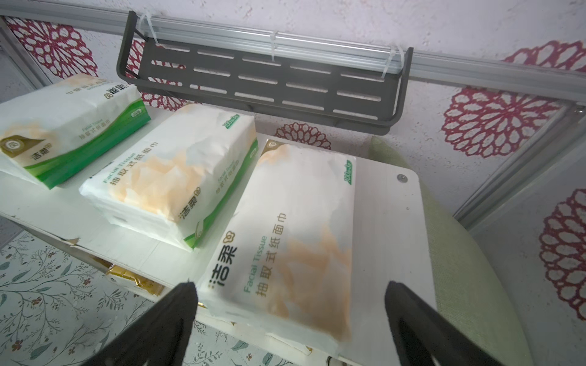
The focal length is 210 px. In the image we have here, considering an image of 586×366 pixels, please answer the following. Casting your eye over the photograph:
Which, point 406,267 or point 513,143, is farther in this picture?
point 513,143

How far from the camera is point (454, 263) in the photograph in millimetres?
274

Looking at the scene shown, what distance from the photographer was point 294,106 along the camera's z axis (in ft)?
1.142

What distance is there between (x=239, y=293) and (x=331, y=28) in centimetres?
39.7

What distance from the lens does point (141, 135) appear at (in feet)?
0.914

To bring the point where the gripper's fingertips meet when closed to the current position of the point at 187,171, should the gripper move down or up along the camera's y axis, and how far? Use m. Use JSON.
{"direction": "up", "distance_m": 0.057}

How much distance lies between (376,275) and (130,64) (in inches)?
22.18

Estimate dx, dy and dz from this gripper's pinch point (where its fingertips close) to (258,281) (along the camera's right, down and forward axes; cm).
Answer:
(-1.9, 0.4, 2.2)

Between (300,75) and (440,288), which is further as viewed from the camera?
(300,75)

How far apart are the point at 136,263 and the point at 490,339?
0.368 meters

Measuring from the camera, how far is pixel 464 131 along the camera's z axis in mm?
423

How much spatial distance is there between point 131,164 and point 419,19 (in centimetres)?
42.7

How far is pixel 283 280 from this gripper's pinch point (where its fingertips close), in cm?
2.3

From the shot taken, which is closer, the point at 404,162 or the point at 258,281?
the point at 258,281

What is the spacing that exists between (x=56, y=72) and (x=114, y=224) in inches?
26.49

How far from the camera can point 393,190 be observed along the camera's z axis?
23.5 cm

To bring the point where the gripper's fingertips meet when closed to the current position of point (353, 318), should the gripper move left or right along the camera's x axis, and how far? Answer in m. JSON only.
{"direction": "right", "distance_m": 0.047}

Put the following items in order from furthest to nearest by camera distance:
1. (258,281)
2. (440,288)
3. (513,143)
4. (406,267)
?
(513,143), (440,288), (406,267), (258,281)

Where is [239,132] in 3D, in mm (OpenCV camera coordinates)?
(-52, -45, 209)

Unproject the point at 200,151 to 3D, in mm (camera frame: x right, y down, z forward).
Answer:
(-79, -23, 179)

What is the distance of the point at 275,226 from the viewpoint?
0.137m

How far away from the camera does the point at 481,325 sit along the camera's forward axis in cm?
22.9

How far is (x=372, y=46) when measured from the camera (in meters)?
0.340

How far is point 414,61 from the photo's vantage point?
1.067 feet

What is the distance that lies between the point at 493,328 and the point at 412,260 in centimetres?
16.7

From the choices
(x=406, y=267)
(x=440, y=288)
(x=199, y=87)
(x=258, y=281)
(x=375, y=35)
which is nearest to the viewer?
(x=258, y=281)

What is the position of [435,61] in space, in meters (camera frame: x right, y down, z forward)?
(0.227, -0.173, 0.320)
